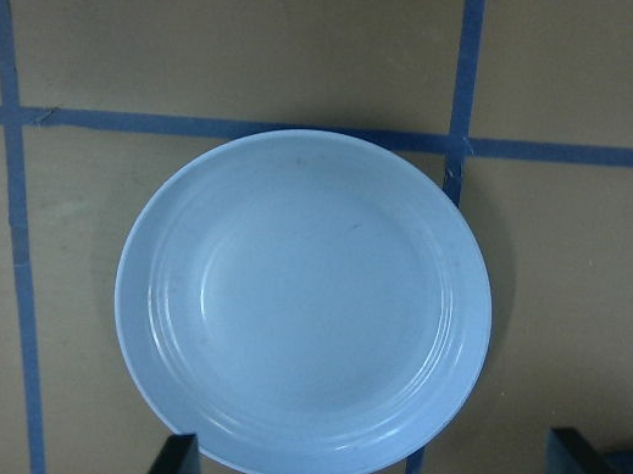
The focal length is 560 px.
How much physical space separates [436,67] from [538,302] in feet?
0.461

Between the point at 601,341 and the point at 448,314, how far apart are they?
0.299ft

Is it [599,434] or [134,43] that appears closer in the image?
[134,43]

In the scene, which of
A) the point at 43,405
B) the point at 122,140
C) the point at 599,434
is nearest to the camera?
the point at 122,140

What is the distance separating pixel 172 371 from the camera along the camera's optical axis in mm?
326

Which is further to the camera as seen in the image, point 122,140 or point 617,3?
point 122,140

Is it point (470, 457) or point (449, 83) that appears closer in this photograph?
point (449, 83)

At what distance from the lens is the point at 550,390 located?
0.325 metres

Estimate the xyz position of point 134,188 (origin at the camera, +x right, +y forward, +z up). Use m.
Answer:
(-0.100, 0.312, 0.027)

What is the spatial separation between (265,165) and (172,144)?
5.4 centimetres

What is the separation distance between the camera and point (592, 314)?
0.310m

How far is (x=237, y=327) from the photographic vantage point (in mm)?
325

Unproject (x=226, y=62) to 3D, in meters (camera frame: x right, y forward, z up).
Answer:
(-0.046, 0.290, 0.089)

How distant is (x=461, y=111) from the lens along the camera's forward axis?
0.287 meters

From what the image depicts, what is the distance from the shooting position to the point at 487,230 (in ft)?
0.993

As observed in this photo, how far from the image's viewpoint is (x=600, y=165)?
288mm

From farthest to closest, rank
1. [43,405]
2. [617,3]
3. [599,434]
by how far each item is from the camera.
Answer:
[43,405], [599,434], [617,3]

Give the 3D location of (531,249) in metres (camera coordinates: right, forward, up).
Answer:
(0.117, 0.303, -0.007)

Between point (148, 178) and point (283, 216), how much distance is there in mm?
77

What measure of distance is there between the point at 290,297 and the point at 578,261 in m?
0.159

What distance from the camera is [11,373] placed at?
0.349m

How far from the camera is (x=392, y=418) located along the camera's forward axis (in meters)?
0.325

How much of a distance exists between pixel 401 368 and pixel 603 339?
114 millimetres
